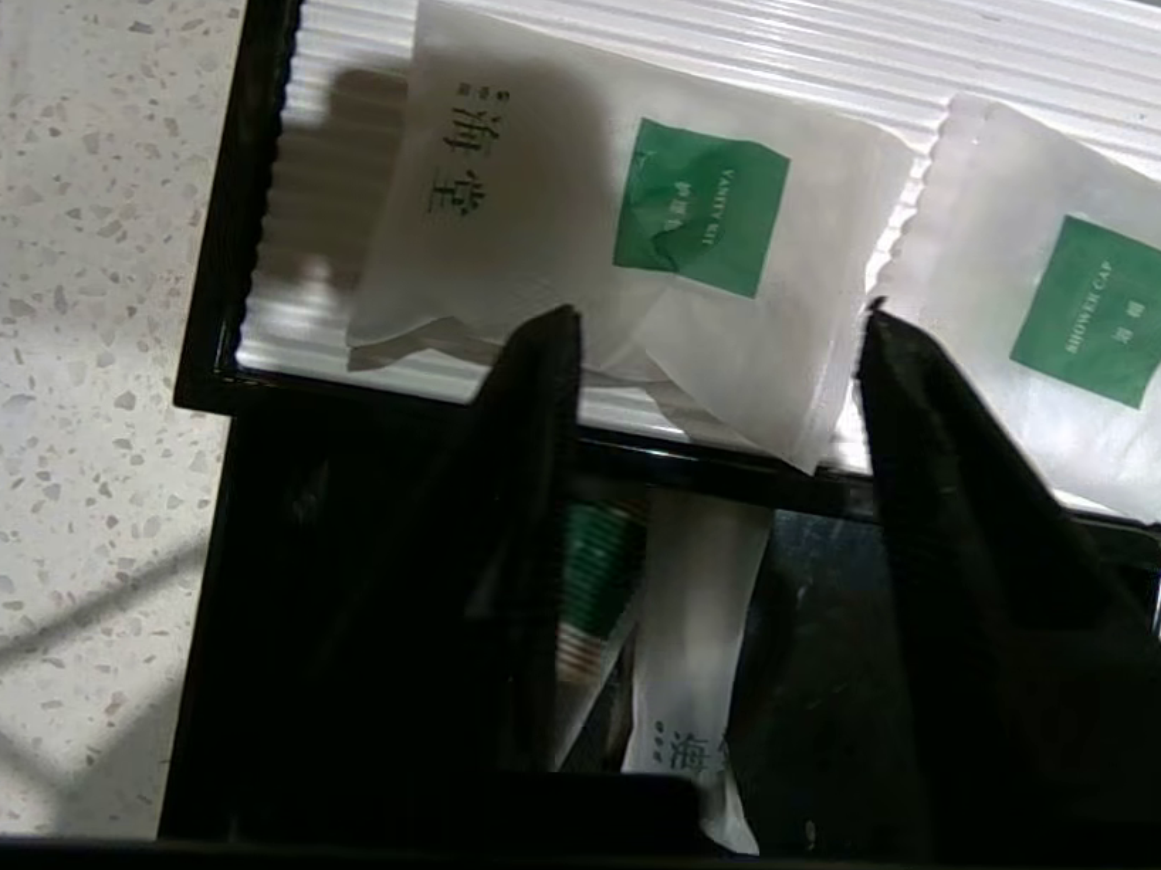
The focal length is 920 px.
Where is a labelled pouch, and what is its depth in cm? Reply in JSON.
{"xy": [1160, 341], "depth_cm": 18.1}
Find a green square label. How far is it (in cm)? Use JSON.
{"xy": [1116, 301], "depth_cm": 18.2}
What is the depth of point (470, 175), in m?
0.17
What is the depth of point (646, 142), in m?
0.18
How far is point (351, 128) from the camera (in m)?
0.17
